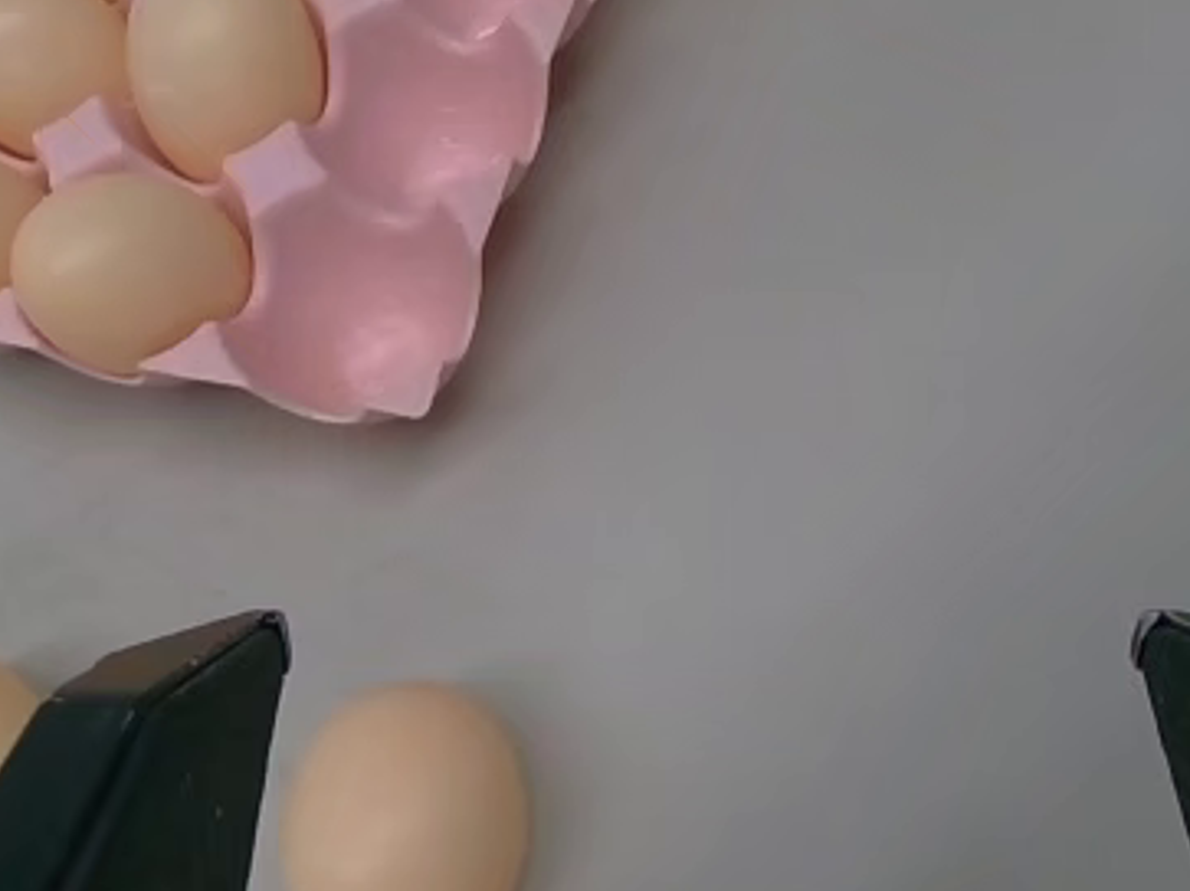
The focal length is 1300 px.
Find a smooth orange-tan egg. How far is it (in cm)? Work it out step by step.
Location: (122, 260)
Edges: (31, 319), (218, 209)
Apparent span = √((218 − 31)² + (319 − 209)²) = 217 px
True span ≈ 4.0 cm
Distance = focal length × true span / apparent span = 1300 × 4.0 / 217 = 24.0 cm
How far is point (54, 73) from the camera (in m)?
0.264
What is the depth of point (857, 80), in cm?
28.0
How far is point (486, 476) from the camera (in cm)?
25.2
